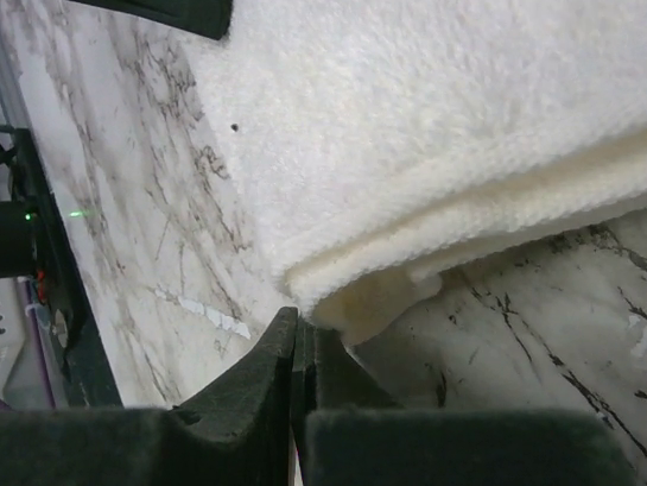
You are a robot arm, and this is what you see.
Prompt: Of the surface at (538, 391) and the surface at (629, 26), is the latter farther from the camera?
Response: nope

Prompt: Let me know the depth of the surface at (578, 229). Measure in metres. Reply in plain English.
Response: The depth is 0.098 m.

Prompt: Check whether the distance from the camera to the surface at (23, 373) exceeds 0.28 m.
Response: yep

